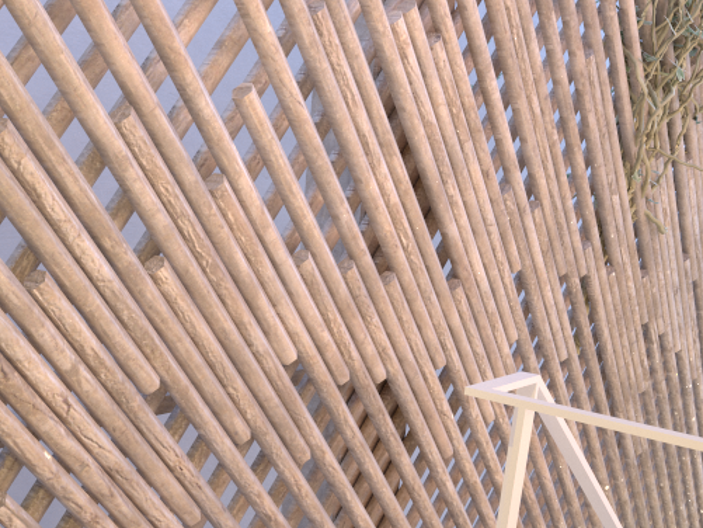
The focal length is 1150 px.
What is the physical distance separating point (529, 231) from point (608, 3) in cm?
49

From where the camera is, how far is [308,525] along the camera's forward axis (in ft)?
7.02

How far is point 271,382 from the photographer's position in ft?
6.15

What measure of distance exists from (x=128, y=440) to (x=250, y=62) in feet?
8.27

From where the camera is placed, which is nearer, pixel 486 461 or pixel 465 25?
pixel 465 25

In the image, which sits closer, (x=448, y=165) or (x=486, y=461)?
(x=448, y=165)

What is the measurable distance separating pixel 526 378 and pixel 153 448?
64cm

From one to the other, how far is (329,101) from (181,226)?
373mm

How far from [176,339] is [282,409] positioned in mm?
299

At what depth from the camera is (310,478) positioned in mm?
2115

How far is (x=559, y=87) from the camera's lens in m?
2.59

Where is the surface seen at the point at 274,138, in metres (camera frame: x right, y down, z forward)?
(-0.11, -0.17, 1.79)

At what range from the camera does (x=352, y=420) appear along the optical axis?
6.81ft

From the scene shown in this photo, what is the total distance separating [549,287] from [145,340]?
1296 mm

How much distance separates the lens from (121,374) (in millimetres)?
1568

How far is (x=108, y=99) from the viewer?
11.6 ft

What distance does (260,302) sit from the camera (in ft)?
5.92

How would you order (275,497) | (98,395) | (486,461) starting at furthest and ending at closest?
(486,461) > (275,497) > (98,395)

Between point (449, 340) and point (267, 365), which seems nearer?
point (267, 365)

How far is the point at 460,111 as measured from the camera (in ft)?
7.33

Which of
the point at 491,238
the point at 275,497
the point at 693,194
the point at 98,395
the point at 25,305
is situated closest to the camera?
the point at 25,305

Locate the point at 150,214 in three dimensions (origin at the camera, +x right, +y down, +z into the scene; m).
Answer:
(-0.26, -0.06, 1.59)

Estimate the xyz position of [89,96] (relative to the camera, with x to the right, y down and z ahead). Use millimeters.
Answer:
(-312, -188, 1476)
